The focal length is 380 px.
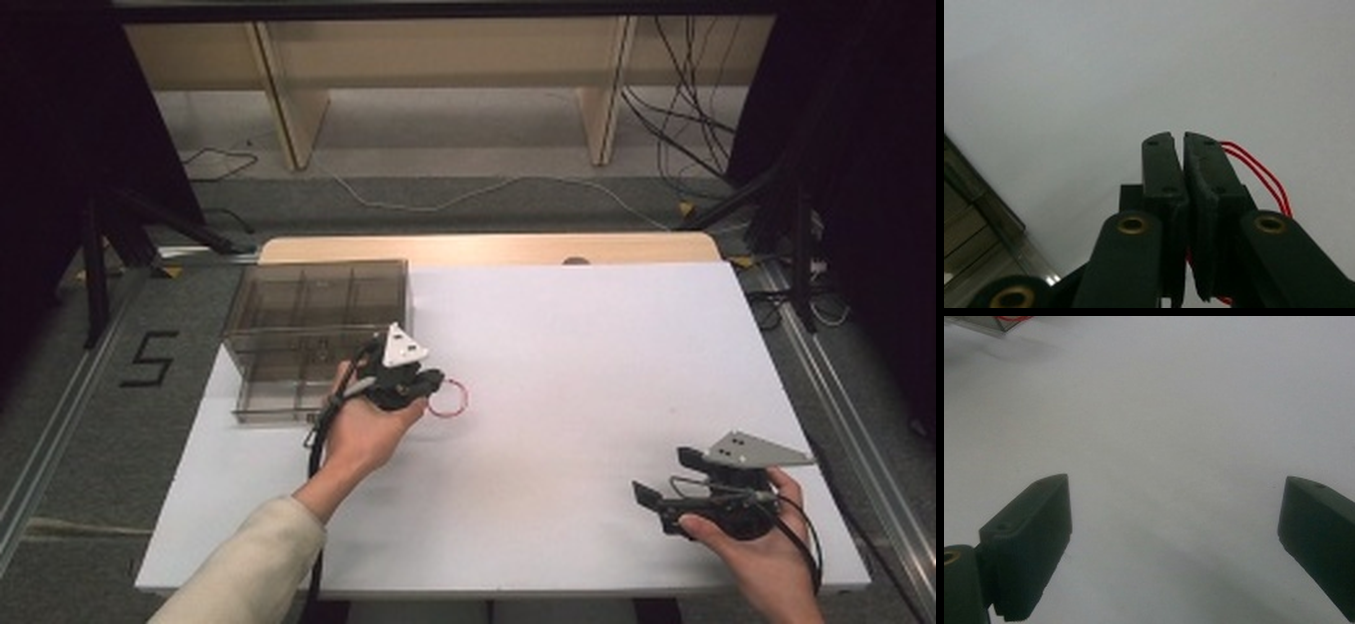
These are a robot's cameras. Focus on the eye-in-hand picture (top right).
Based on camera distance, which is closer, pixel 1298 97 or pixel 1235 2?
pixel 1298 97

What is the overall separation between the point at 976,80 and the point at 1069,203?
103mm

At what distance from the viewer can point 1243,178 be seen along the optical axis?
184 mm

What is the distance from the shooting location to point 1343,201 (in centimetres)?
17.8

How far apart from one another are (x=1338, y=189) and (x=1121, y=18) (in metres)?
0.168

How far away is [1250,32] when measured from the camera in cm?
23.9

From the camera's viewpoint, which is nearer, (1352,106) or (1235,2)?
(1352,106)

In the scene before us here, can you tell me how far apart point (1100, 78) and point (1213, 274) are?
0.162 meters

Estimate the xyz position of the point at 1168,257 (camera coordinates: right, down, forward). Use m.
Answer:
(0.004, 0.022, 0.080)

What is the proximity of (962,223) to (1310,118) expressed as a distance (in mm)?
182

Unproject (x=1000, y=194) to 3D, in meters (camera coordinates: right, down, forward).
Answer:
(-0.072, 0.020, 0.183)

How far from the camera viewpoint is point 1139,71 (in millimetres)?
222

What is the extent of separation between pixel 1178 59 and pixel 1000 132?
0.111 m

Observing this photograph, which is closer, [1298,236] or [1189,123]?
[1298,236]

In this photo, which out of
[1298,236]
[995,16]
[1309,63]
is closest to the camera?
[1298,236]

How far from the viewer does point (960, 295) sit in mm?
157

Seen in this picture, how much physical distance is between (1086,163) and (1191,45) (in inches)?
4.01

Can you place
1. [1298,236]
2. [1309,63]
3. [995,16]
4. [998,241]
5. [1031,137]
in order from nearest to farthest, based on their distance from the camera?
[1298,236], [998,241], [1031,137], [1309,63], [995,16]

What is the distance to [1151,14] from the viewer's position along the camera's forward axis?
0.249 metres

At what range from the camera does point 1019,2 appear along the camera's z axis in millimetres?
259

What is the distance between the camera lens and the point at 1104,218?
175mm

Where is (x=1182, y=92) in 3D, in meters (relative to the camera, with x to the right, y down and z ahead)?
(0.019, -0.035, 0.214)

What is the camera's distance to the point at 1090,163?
19.0 cm
